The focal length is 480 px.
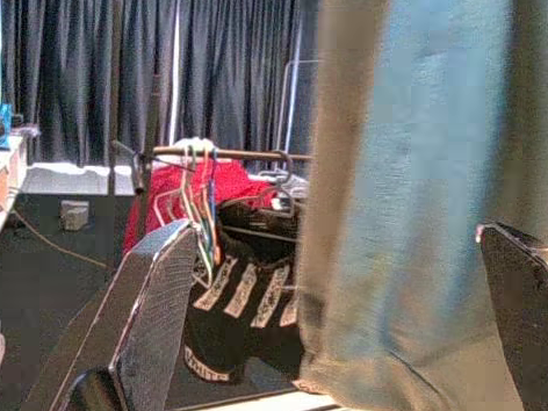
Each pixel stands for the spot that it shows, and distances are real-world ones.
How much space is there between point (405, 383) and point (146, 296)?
82 millimetres

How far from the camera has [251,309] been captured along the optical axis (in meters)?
0.98

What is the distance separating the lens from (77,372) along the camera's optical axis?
67 millimetres

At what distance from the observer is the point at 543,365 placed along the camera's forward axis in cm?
7.9

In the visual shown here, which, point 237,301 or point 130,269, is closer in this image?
point 130,269

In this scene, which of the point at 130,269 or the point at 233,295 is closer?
the point at 130,269

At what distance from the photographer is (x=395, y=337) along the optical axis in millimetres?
127

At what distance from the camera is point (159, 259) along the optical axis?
0.293 ft

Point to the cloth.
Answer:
[451, 132]

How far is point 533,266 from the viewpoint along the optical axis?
8.4 cm

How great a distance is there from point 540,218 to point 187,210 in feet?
2.78

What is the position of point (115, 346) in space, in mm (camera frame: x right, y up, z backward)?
(-23, -20, -71)

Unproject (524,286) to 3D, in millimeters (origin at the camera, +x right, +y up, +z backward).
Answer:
(47, -15, -87)

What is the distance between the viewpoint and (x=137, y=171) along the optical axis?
2.946 ft

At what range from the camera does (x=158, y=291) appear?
0.09 metres

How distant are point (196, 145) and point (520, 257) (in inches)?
34.86
